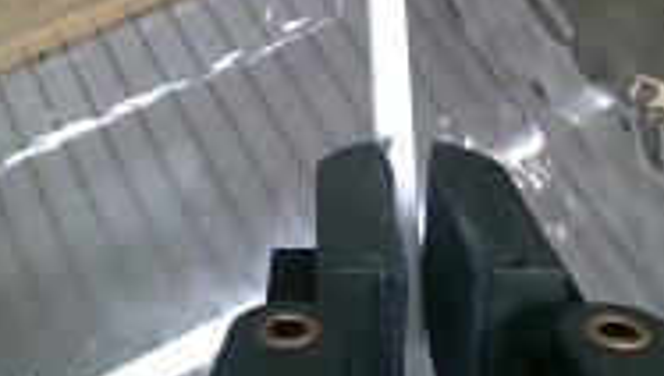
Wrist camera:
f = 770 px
depth of the spot at pixel (33, 54)
Round it. Tell me briefly.
Looks like 21 centimetres.
Distance of the spot at pixel (214, 26) from the lens? Round it. Tell me briefly.
That's 22 centimetres.
distance from the spot at pixel (94, 221) to the spot at pixel (552, 182)? Round it. Tell me briefly.
About 12 centimetres.
what depth is the spot at pixel (101, 1) at
Round it. Tell me briefly.
Around 22 centimetres.
Not the pixel distance, the real one: how far is the spot at pixel (559, 207) from the spot at pixel (33, 54)? Round it. Tell me briefly.
My estimate is 15 centimetres.
Give me the range from the camera to the spot at pixel (200, 345). Round it. Tell me briefly.
It's roughly 18 centimetres from the lens.
Find the depth of the spot at pixel (559, 207). Round it. Tell me briefly.
Somewhere near 19 centimetres.
Calculate the distance from the spot at pixel (200, 345) to the spot at pixel (214, 26). Round it. Tell me briefly.
They're about 9 centimetres apart.
